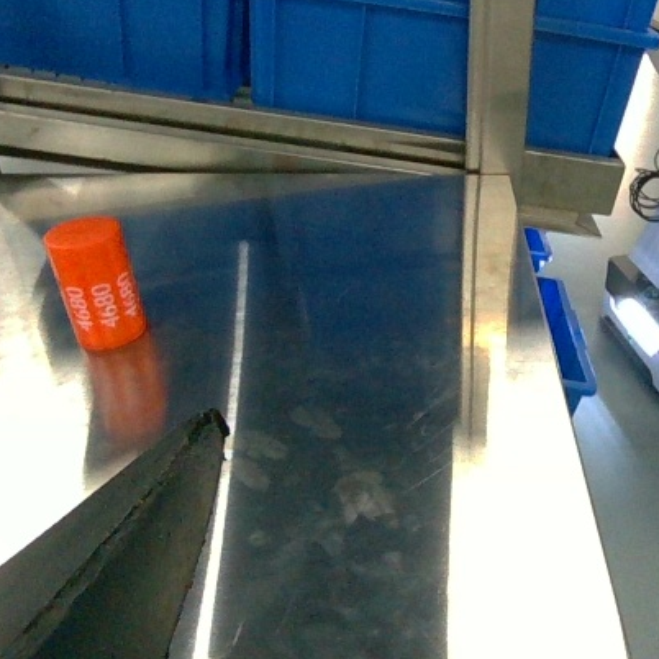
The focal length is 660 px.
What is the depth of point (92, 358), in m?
0.453
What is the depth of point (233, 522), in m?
0.335
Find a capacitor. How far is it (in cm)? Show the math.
Position in the image: (95, 281)
Opposite edges: (77, 219), (114, 350)
Size in the image = √((114 - 77)² + (350 - 219)²) = 136 px
Real size ≈ 9.4 cm
Depth = focal length · real size / size in the image = 660 · 9.4 / 136 = 45.6 cm
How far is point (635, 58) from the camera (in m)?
0.764
